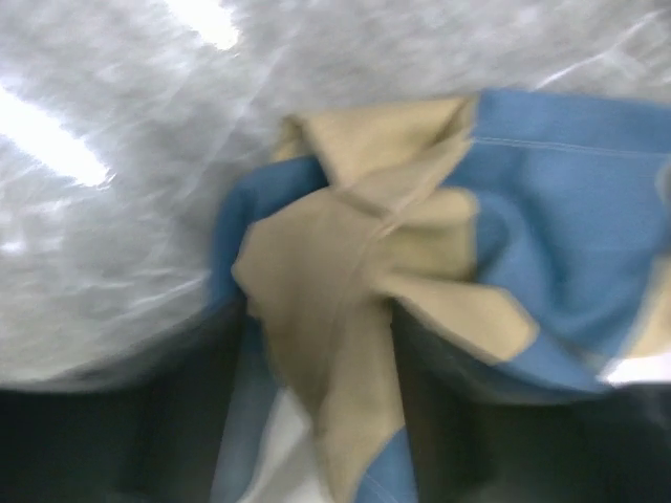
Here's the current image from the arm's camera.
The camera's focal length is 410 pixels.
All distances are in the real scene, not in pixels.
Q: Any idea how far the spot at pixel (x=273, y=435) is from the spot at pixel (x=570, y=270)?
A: 17.2 cm
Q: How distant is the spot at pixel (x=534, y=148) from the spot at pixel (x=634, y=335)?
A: 13.8 cm
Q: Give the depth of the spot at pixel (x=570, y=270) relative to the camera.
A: 20.0 cm
